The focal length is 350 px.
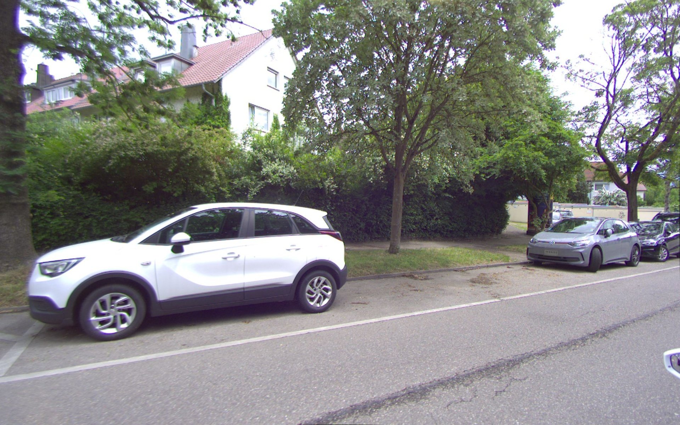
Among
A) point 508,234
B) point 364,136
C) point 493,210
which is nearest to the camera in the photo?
point 364,136

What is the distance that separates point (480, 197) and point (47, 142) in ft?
57.7

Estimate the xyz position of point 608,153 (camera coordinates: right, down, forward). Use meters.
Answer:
(15.45, -3.43, 20.25)

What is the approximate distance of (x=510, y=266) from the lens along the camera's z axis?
10.2 m

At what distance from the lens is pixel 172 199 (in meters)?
10.5

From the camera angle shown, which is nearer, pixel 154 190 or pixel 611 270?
pixel 611 270

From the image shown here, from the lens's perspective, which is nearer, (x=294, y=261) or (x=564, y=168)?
(x=294, y=261)

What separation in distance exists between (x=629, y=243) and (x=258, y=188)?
12417 mm

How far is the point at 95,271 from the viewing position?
12.7 ft

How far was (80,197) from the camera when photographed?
933cm

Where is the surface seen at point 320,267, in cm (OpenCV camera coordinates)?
(-34, 78, 537)

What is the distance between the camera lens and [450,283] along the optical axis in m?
7.49

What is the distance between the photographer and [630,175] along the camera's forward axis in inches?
765

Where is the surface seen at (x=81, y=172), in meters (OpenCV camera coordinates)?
(-6.93, -1.08, 9.26)

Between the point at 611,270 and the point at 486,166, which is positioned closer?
the point at 611,270

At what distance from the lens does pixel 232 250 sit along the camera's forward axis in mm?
4599

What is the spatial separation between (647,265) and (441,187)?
8.23 m

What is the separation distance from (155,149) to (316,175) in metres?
5.10

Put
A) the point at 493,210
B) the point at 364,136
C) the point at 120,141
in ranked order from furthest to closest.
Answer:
the point at 493,210, the point at 364,136, the point at 120,141

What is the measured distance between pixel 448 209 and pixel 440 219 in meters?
0.84

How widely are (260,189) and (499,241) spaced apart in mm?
10849

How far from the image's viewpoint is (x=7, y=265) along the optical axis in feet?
18.4

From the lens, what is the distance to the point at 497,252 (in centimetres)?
1189
